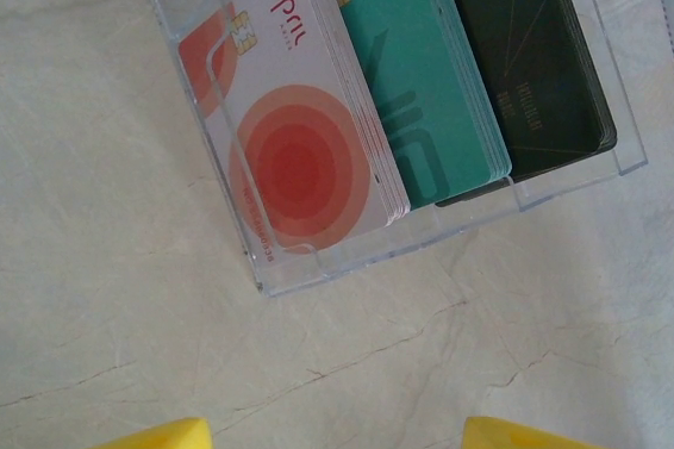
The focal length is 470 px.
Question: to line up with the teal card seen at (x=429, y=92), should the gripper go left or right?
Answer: right

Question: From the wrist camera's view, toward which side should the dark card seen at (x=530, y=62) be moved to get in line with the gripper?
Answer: left

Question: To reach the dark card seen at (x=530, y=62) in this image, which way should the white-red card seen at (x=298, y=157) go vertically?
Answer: up

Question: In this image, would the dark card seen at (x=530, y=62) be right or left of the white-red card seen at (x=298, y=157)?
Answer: right

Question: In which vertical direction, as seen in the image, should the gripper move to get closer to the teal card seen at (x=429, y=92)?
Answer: up

